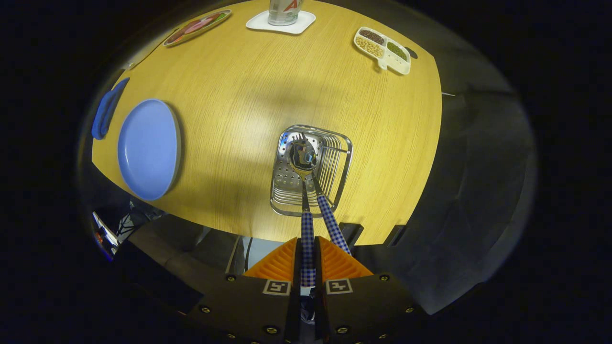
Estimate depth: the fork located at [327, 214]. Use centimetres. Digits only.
16.1
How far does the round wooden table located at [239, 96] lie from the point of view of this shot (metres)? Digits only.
0.202
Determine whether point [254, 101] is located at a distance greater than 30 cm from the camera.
nope
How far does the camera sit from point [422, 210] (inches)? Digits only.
13.6
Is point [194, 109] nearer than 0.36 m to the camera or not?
yep
